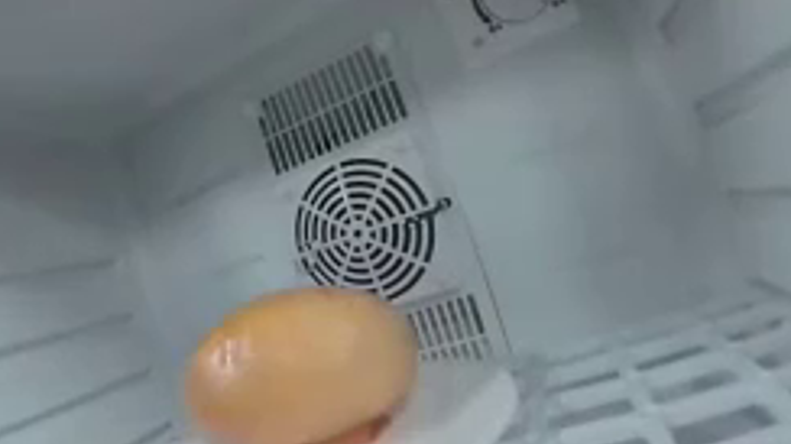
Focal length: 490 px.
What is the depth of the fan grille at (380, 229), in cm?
28.1
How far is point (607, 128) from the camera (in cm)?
21.9
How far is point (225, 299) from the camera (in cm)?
31.1
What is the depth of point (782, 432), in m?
0.088
